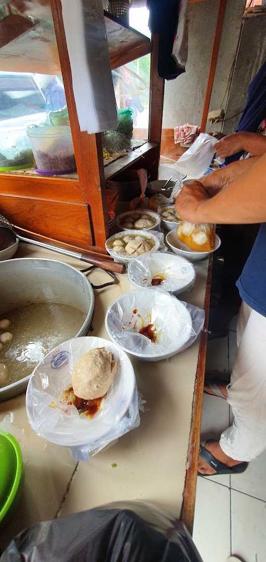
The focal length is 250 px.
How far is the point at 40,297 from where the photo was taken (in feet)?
3.82

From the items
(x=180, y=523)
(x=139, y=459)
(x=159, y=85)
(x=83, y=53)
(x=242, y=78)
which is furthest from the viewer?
(x=242, y=78)

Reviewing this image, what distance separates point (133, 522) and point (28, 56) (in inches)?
51.9

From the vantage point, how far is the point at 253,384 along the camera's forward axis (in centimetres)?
84

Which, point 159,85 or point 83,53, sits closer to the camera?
point 83,53

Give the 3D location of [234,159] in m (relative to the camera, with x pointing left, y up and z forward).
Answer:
(-0.60, 0.72, 1.47)

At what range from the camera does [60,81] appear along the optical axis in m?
0.80

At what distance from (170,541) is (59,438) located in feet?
0.78

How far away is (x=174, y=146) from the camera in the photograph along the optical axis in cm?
384

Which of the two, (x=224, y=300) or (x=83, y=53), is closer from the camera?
(x=83, y=53)

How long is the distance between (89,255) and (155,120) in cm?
108

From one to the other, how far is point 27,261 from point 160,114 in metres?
1.24

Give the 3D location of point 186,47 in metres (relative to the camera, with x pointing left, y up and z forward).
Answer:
(-0.29, 1.26, 1.34)

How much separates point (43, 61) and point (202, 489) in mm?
1838

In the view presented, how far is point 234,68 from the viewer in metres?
3.29

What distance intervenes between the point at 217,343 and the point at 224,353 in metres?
0.08

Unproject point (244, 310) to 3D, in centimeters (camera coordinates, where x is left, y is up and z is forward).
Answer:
(-46, -12, 103)

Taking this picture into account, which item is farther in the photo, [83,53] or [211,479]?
[211,479]

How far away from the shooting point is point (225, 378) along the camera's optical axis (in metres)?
1.53

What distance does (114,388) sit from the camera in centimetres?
56

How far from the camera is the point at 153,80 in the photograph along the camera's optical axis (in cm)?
144

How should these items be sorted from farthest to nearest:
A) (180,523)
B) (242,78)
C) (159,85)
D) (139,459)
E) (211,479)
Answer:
(242,78) > (159,85) > (211,479) > (139,459) > (180,523)

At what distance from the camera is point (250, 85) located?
1.51 m
